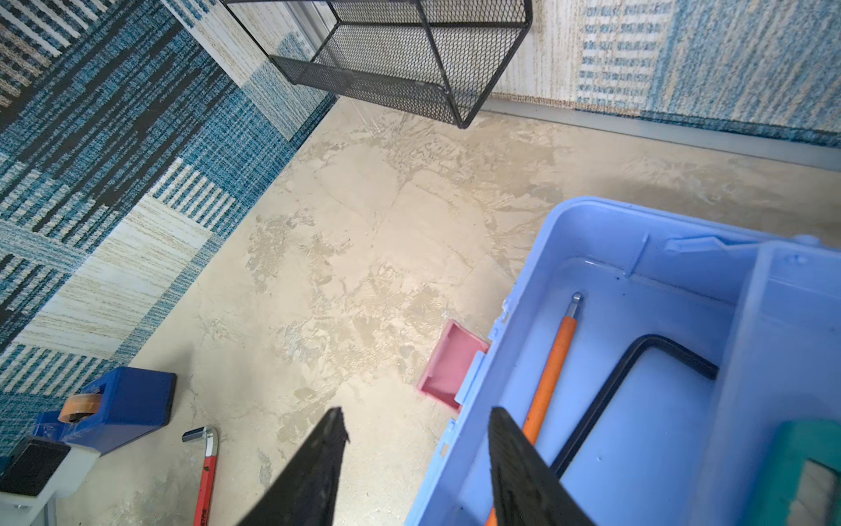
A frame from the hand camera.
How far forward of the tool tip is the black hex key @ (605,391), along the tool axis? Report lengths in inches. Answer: 3.2 in
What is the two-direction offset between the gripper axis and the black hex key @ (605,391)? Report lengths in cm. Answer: Right: 13.2 cm, down: 8.0 cm
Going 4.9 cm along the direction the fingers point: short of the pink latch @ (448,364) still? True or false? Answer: True
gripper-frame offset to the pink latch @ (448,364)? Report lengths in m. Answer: Right: 0.023 m, down: 0.057 m, forward: 0.083 m
